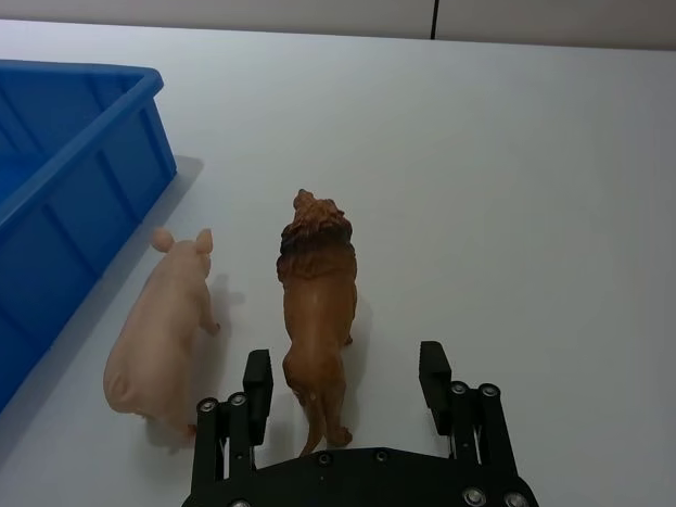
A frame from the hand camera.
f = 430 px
Q1. camera distance: the surface at (15,286) less than the surface at (626,307)?
A1. yes

Q2. What's the difference between how far the surface at (361,134) is and how far the pale pink pig seen at (163,332) is from the camera? Reply in plain English.
A2. With the pale pink pig seen at (163,332) set to zero depth, the surface at (361,134) sits at 17.5 cm.

Q3. how much deeper in the frame is the blue box seen at (64,186) than the orange-brown lion seen at (319,305)
Reply in plain English.
A3. The front-to-back separation from the orange-brown lion seen at (319,305) back to the blue box seen at (64,186) is 4.2 cm.

Q4. dist the orange-brown lion seen at (319,305) to the pale pink pig seen at (163,332)? Reply in plain English.
A4. Between the orange-brown lion seen at (319,305) and the pale pink pig seen at (163,332), the distance is 6.0 cm.

